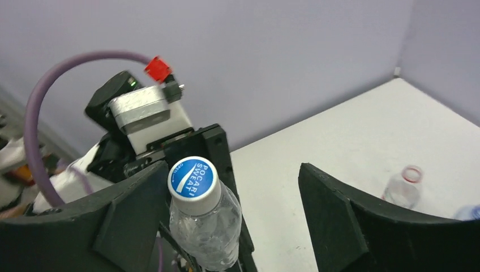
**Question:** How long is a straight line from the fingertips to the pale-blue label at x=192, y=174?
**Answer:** It's 2.5 centimetres.

